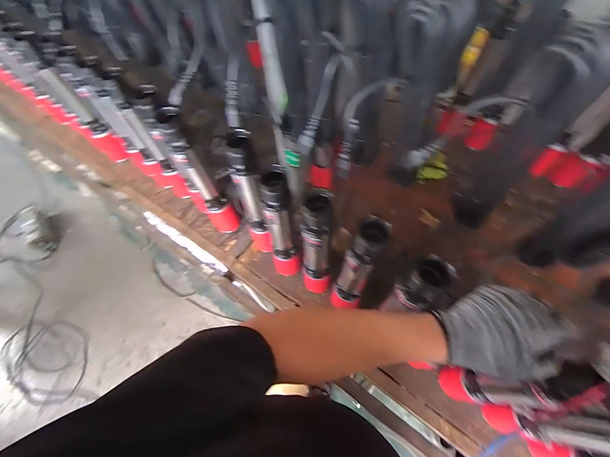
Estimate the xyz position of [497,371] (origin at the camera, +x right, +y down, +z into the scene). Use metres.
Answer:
(0.226, 0.168, 0.322)

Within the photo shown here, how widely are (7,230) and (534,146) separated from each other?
8.600 ft

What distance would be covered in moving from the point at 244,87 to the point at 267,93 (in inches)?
2.85

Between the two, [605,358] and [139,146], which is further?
[139,146]

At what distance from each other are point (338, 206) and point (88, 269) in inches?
66.06

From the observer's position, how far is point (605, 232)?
1.458 feet

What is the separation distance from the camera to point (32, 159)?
1.893 metres

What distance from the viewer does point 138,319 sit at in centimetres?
162.1

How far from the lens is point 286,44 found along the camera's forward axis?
18.68 inches

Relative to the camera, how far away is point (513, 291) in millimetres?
356

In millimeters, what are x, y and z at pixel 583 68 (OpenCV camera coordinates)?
(272, -157, 267)

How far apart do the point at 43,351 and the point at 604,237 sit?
91.02 inches

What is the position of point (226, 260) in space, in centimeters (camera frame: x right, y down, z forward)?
(-25.3, 10.3, 87.9)

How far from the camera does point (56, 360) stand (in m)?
1.512

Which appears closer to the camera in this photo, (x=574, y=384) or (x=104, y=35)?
(x=574, y=384)

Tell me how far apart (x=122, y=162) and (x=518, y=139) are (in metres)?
1.233

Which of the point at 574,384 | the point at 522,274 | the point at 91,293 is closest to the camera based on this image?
the point at 574,384

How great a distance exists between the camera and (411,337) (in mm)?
358

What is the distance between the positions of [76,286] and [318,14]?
1.960m

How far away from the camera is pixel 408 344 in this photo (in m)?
0.357

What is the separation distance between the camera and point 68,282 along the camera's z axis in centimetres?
163.7

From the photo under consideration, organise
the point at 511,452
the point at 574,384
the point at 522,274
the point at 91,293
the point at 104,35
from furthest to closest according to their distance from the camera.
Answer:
the point at 91,293
the point at 522,274
the point at 511,452
the point at 104,35
the point at 574,384

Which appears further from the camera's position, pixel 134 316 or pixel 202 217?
pixel 134 316
